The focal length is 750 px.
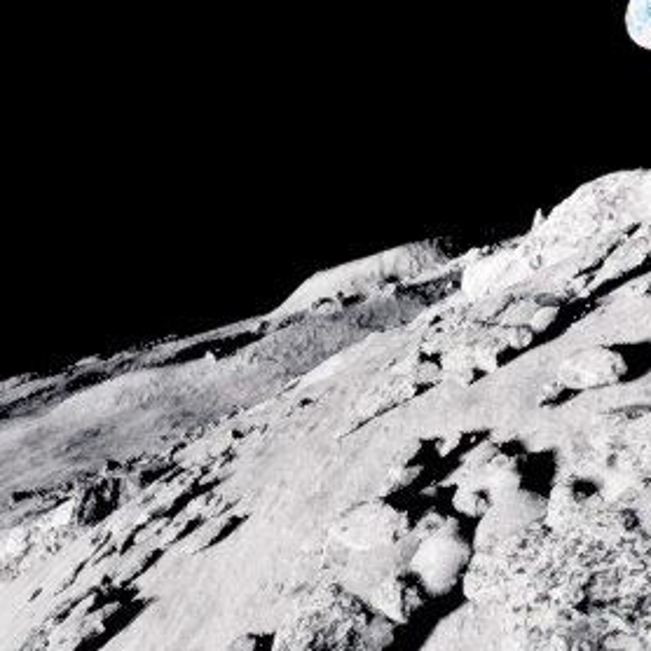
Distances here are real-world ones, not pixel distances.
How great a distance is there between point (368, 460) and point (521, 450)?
390 cm

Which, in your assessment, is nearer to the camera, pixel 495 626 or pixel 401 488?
pixel 495 626

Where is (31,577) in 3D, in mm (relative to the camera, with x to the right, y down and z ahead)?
(-11070, 9741, 30056)

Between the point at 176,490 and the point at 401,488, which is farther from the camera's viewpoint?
the point at 176,490

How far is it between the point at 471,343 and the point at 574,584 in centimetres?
764

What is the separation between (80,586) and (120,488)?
12557 millimetres

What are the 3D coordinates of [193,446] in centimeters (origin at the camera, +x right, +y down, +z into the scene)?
(-619, 593, 3718)

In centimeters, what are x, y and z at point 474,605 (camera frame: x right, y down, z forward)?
(153, 283, 738)

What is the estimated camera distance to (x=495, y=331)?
1316 centimetres

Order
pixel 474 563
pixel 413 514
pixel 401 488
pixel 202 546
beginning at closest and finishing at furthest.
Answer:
pixel 474 563
pixel 413 514
pixel 401 488
pixel 202 546

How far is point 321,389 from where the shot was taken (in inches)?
1014

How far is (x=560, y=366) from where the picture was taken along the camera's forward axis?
10064 mm

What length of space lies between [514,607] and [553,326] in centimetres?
778

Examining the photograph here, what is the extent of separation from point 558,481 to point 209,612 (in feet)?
19.4

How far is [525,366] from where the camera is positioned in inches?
468

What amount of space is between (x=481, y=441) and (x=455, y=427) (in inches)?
43.8

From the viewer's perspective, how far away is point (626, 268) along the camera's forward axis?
12.6m

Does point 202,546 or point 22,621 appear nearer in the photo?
point 202,546

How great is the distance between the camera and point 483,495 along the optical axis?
8.49 m

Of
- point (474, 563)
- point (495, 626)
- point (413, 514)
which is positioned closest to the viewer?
point (495, 626)

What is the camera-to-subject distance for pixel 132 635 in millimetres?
12612

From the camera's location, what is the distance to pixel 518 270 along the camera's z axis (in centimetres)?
2416

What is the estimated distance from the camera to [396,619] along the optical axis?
24.8ft
